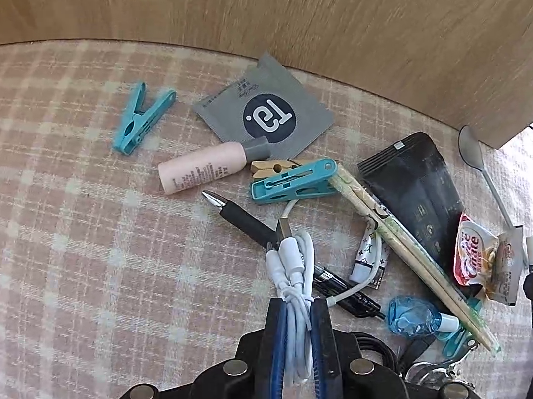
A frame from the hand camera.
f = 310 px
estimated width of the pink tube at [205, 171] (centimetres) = 2.3
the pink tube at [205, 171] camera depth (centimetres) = 19.4
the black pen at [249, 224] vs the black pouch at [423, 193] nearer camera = black pen
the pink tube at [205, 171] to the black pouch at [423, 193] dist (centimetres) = 16.2
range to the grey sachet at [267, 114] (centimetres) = 21.9
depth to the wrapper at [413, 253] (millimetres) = 199
